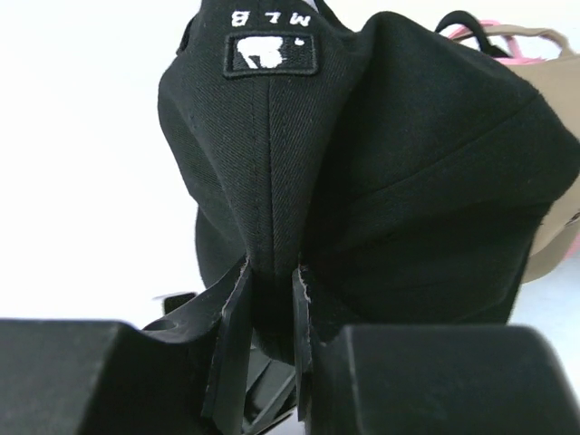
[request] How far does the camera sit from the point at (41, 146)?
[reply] The point at (41, 146) sits about 20.9 inches away.
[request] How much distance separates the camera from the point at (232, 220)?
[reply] The depth is 5.3 inches.
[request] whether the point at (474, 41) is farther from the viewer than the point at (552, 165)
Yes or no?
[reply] yes
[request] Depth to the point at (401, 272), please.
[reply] I'd say 5.7 inches.
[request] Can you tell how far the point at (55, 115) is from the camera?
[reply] 21.2 inches.
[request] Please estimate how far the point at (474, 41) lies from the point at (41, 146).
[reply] About 22.9 inches apart.
